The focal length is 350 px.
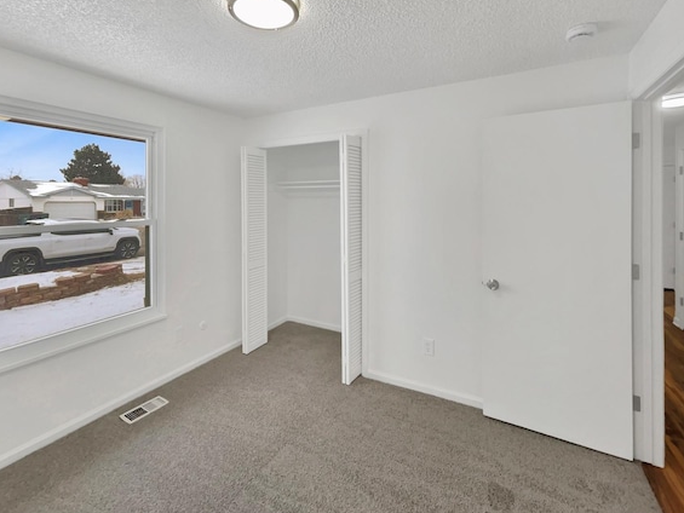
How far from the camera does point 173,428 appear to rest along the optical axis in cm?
237

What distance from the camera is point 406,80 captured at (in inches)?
99.7

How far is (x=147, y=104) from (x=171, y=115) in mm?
214

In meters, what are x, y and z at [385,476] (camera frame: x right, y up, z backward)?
(0.24, -1.22, -1.97)

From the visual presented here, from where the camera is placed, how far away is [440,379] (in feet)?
9.20

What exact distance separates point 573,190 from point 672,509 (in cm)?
169

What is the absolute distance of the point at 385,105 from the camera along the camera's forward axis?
2859 mm

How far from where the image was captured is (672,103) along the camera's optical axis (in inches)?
132

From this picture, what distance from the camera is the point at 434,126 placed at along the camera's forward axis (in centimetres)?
268

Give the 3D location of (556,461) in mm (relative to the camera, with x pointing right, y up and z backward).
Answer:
(1250, -1196, -2075)

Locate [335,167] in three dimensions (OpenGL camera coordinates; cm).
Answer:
(-7, 105, -410)

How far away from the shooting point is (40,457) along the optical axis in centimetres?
209

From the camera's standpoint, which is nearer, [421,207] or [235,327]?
[421,207]

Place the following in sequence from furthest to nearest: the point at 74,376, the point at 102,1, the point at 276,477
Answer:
the point at 74,376, the point at 276,477, the point at 102,1

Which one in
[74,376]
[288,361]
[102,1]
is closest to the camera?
[102,1]

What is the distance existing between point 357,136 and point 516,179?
4.20 feet

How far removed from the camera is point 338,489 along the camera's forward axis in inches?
73.7

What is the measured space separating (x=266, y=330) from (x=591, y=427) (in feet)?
9.60

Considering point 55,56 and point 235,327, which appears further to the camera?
point 235,327

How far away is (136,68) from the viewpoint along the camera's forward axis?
2.27 m

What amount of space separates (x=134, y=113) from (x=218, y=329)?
80.9 inches

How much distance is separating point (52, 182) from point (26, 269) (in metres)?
0.58

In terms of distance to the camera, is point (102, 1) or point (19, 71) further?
point (19, 71)
